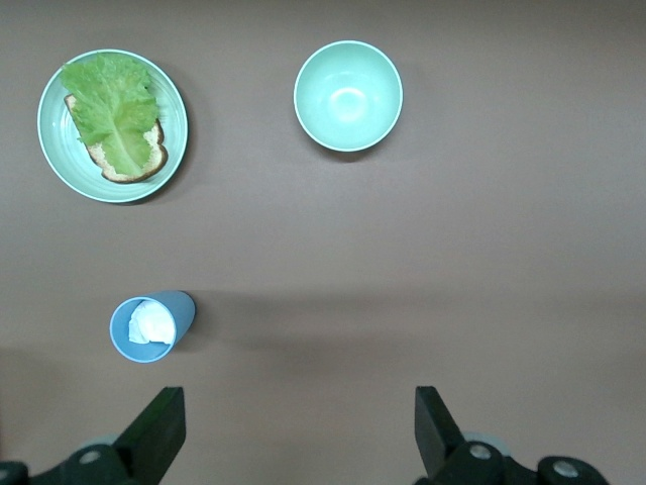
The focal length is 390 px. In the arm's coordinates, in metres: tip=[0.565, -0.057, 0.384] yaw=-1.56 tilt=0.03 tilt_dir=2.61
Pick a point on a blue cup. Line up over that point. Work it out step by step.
Blue cup: at (180, 305)
Where the gripper would land: (323, 259)
Offset right in the picture ≈ -0.186 m
Offset up in the picture ≈ -0.048 m
Picture right, in the arm's axes = (cos(yaw), sin(yaw)) = (cos(-1.56), sin(-1.56)) = (0.011, -1.000)
Picture up, in the arm's axes = (-sin(yaw), cos(yaw)) = (1.000, 0.011)
Move = offset right · picture right + offset up · picture up = -0.186 · (0.011, -1.000) + (-0.048) · (1.000, 0.011) = (-0.050, 0.185) m
Target = tip + move = (0.565, -0.057) + (-0.050, 0.185) = (0.515, 0.128) m
Length of the move = √((-0.050)² + 0.185²) = 0.192 m
Lined up before moving (within 0.02 m)? 0.192 ≥ 0.02, so no
